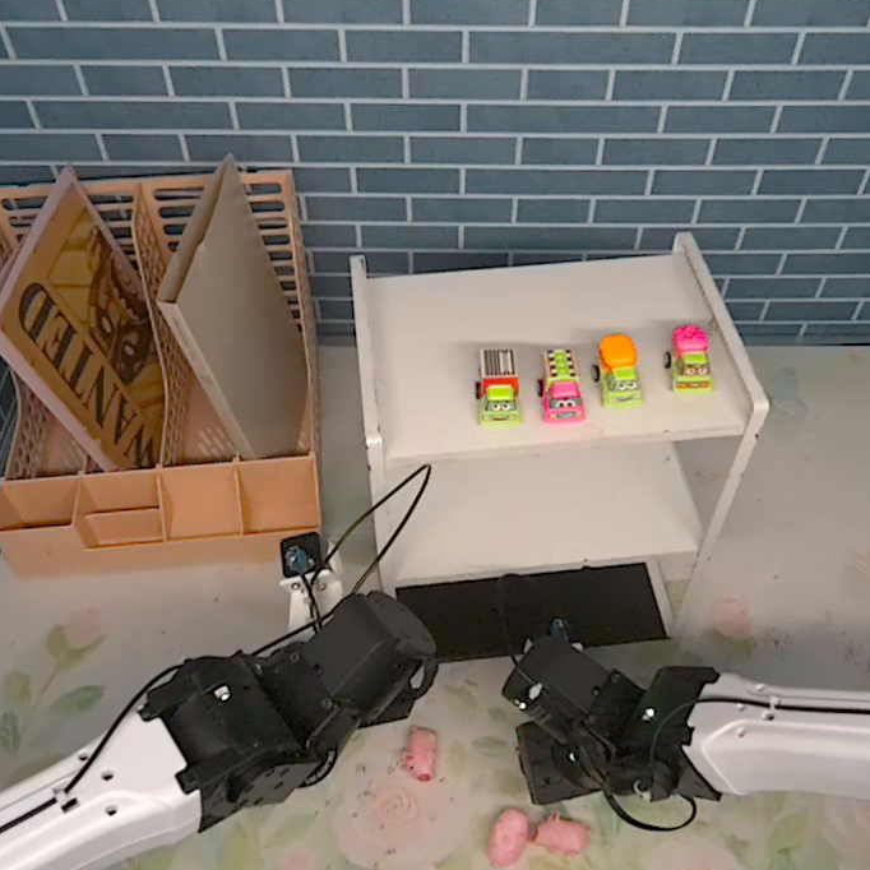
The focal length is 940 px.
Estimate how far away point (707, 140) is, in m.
1.042
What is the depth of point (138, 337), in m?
1.059
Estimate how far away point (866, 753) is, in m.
0.514
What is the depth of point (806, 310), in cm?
124.4
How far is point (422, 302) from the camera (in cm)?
77.9
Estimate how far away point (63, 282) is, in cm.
93.1
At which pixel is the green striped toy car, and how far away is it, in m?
(564, 402), 0.684 m
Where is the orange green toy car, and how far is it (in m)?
(615, 371), 0.697 m
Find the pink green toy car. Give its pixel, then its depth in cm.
(688, 356), 70.4 cm
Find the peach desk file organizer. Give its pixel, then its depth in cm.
(156, 364), 104.4 cm
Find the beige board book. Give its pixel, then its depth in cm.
(225, 295), 97.8 cm
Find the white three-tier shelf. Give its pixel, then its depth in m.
(558, 438), 0.690 m
